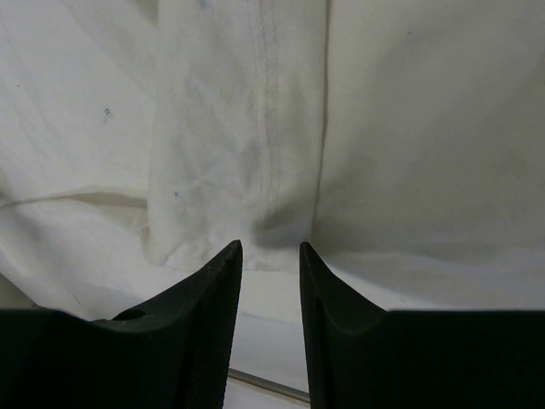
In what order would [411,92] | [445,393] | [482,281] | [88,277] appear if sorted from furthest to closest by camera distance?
[88,277]
[482,281]
[411,92]
[445,393]

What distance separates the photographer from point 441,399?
2.9cm

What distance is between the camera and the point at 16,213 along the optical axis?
363mm

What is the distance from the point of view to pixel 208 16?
11.7 centimetres

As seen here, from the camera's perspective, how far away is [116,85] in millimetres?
163

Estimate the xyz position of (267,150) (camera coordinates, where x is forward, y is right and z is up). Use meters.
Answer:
(0.141, -0.002, 0.021)

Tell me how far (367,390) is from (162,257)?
0.21 meters

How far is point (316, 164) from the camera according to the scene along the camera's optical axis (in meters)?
0.14

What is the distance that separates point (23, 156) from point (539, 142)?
0.30 meters

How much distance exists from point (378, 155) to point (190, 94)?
7.6 cm

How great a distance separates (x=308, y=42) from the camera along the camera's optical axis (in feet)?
0.35

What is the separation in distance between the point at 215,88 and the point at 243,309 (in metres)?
0.17

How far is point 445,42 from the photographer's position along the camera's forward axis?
90 mm

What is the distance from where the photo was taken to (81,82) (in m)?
0.17

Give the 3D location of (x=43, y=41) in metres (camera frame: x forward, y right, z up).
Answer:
(0.167, -0.106, 0.075)

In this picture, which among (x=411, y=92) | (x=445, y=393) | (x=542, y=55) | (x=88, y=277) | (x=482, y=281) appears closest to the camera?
(x=445, y=393)

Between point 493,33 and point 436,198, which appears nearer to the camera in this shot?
point 493,33

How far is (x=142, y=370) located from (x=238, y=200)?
119 mm

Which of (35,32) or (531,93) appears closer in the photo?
(531,93)

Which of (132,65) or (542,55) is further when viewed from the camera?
(132,65)

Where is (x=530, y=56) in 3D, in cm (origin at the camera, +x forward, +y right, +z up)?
(8.3, 6.2, 3.6)

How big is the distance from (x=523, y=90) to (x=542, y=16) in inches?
0.68

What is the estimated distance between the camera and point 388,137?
0.12 metres
